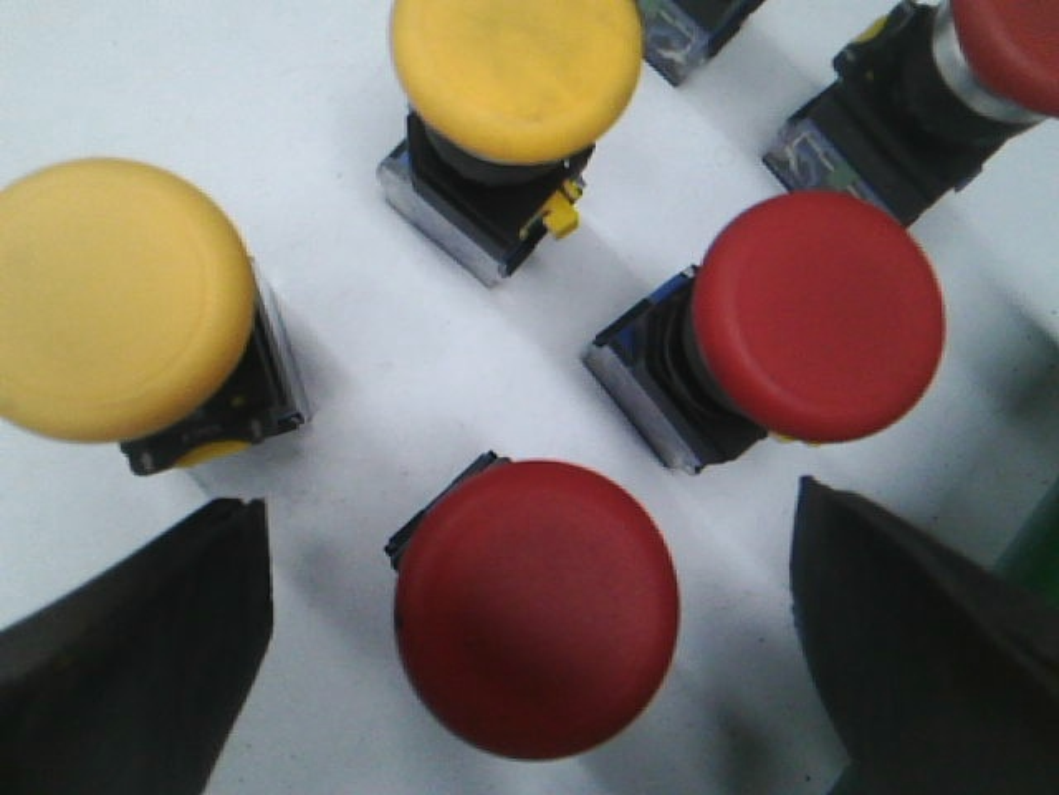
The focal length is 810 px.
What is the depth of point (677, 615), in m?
0.11
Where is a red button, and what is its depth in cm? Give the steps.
Pixel: (538, 580)
Opposite edges: (536, 462), (536, 757)
Span in pixels = 757 - 462 = 295 px
True span ≈ 3.7 cm
Depth = focal length · true span / span in pixels = 810 · 3.7 / 295 = 10.2 cm
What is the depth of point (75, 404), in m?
0.10
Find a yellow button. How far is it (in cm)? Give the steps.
Pixel: (126, 280)
Opposite edges: (128, 161), (128, 438)
Span in pixels = 438 - 161 = 277 px
True span ≈ 3.7 cm
Depth = focal length · true span / span in pixels = 810 · 3.7 / 277 = 10.8 cm
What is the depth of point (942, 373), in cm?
20.3
